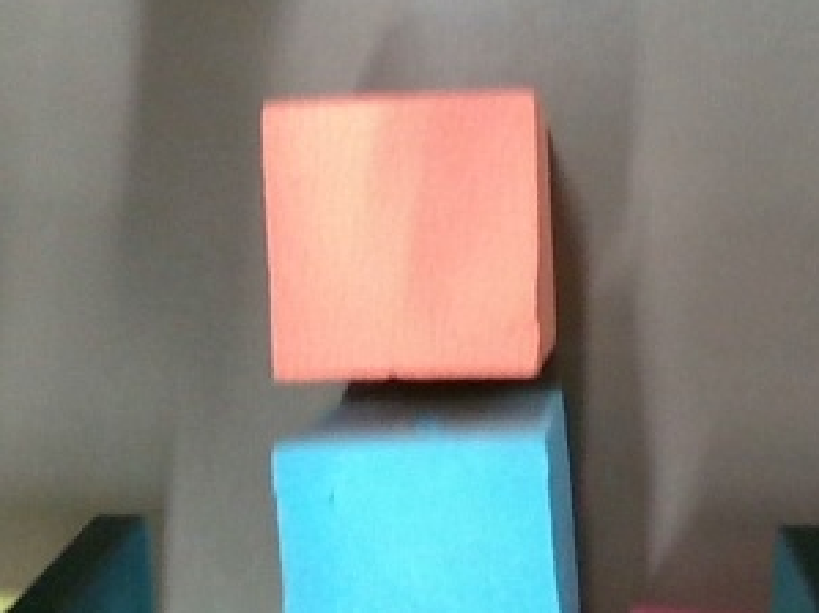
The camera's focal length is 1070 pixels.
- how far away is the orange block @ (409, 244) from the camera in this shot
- 226 millimeters from the camera.
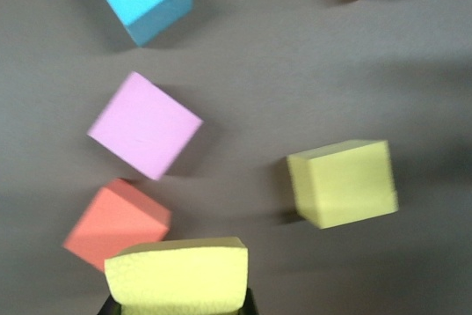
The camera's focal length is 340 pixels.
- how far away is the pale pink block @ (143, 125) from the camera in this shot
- 259 millimeters from the camera.
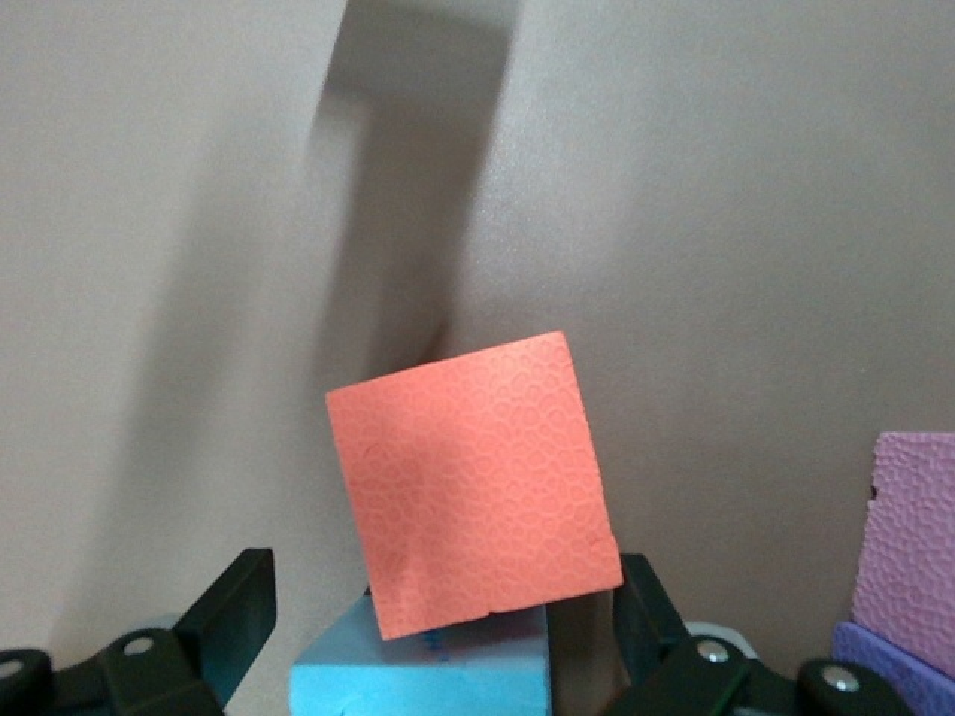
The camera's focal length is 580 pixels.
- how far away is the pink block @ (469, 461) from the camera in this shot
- 132 millimeters from the camera.
